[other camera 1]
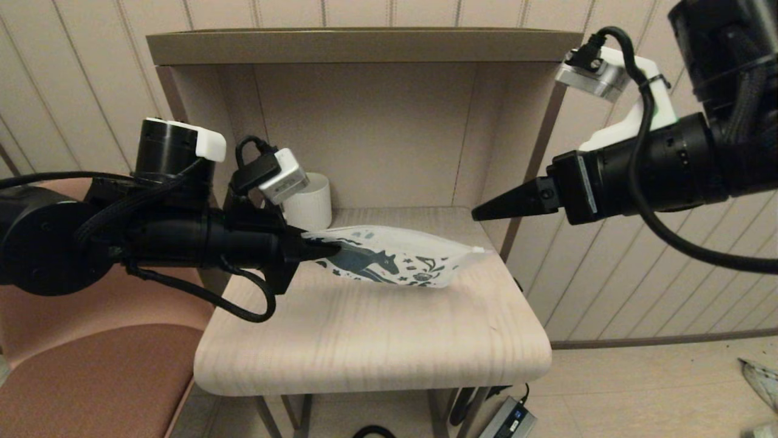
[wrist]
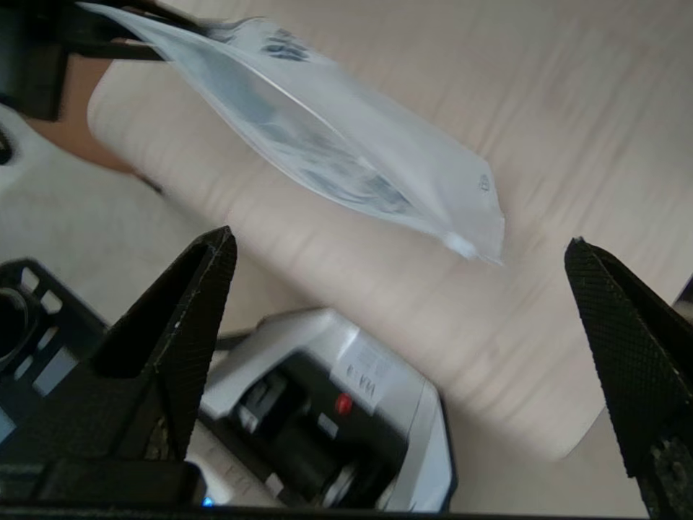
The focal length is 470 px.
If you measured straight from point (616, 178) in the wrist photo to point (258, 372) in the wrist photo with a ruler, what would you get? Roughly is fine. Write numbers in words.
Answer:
Seven hundred sixty-three millimetres
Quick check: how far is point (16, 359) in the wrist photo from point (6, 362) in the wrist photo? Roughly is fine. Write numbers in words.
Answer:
Eleven millimetres
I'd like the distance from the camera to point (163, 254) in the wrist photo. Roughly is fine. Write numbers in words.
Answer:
One thousand three hundred seventy-one millimetres
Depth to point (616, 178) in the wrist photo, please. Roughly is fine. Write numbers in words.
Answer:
Two hundred seventy millimetres
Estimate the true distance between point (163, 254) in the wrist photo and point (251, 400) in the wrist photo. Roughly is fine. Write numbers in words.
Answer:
Six hundred thirty-six millimetres
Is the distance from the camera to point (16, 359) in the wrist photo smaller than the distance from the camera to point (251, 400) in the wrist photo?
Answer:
Yes
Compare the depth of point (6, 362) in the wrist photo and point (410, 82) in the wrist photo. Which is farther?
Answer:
Point (6, 362) in the wrist photo
